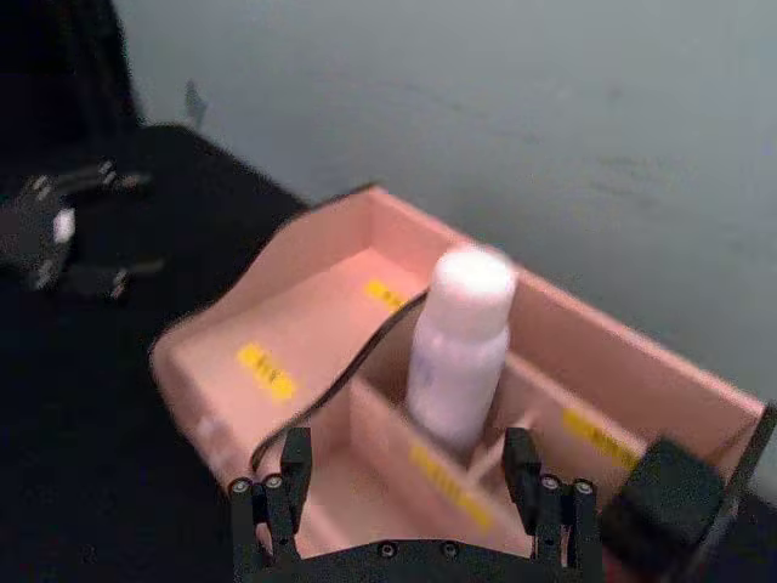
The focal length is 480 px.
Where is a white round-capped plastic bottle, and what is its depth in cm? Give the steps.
Location: (463, 333)
Edge pixels: (414, 335), (502, 363)
Size in the image = sqrt((502 - 414)^2 + (363 - 335)^2) = 92 px
Actual size ≈ 4.1 cm
Distance = focal length * actual size / size in the image = 480 * 4.1 / 92 = 21.4 cm
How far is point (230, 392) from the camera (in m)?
0.278
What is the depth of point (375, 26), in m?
0.406
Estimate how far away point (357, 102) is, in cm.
46.6
